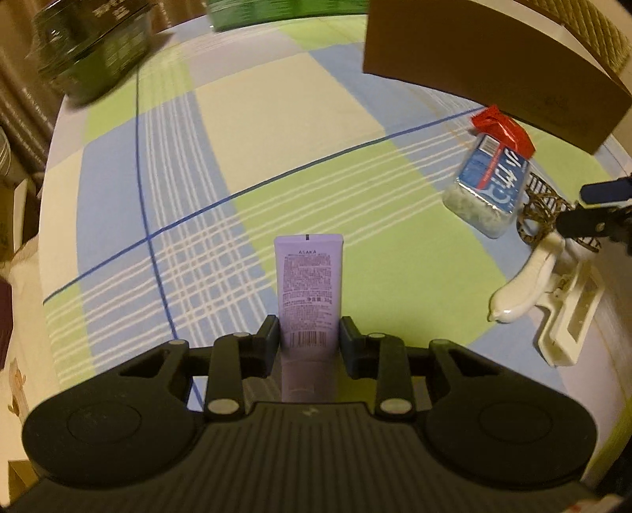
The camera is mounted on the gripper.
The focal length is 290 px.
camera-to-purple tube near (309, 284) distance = 12.8 cm
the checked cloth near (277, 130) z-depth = 24.3 cm
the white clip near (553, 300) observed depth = 16.3 cm
